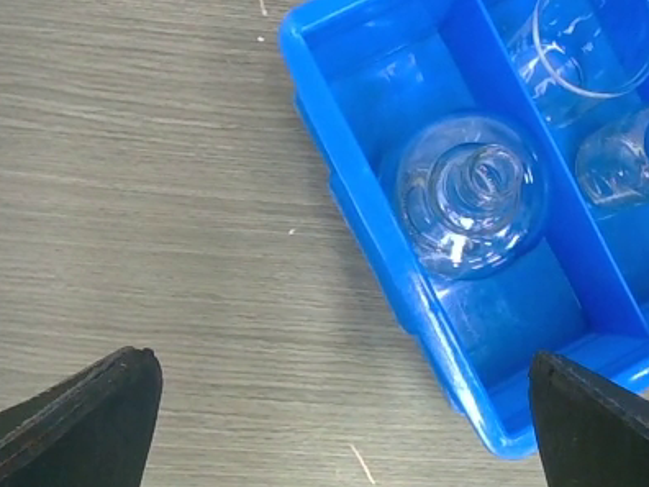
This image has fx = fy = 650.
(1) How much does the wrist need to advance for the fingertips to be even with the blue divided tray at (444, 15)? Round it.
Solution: 0.22 metres
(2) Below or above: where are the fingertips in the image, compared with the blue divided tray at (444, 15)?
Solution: below
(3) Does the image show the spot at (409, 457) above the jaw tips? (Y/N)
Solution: N
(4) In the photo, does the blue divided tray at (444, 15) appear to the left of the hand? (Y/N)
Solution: N
